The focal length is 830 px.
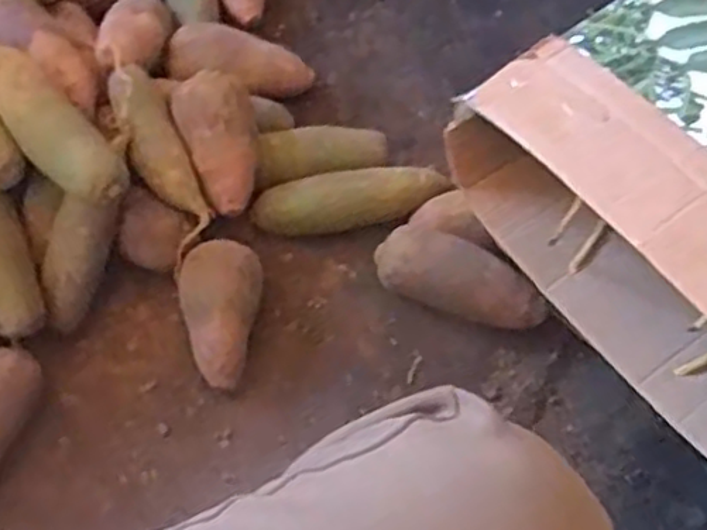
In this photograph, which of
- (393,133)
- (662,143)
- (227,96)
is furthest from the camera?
(393,133)

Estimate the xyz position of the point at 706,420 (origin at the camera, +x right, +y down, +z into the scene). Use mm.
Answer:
(269, 119, 638)

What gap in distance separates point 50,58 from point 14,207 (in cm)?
16.1

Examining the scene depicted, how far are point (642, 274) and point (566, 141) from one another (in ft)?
0.592

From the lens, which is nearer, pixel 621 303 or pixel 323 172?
pixel 621 303

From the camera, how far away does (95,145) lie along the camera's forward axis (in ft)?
2.307

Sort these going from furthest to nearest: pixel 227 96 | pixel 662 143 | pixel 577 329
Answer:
pixel 227 96, pixel 577 329, pixel 662 143

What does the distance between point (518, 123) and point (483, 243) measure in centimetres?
21.1

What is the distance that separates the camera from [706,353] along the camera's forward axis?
2.179 feet

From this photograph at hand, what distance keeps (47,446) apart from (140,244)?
0.203 meters

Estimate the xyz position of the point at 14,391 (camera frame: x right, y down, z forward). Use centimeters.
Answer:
(-29.2, 10.9, 70.8)

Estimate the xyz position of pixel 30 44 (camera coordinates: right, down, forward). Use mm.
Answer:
(-313, -214, 796)

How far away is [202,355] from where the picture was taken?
0.751 m

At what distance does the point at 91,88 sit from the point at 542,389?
0.545 meters

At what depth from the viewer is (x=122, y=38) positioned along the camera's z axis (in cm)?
84.2

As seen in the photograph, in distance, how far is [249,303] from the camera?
29.68 inches

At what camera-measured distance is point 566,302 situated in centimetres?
70.3

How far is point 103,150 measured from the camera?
70.6cm

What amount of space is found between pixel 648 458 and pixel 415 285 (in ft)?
0.849

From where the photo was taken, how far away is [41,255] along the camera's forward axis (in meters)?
0.761

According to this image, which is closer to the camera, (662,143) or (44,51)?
(662,143)

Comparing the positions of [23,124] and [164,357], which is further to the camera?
[164,357]

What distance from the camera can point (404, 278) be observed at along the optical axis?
0.773 meters
